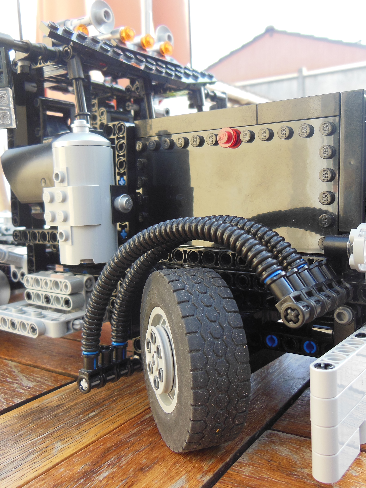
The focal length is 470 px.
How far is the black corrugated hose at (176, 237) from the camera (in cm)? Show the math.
Opposite edges: (82, 334), (286, 274)
Physical size ≈ 7.3 cm
Size in the image = √((286 - 82)² + (334 - 274)²) = 213 px
Distance = focal length × physical size / size in the image = 470 × 7.3 / 213 = 16.1 cm
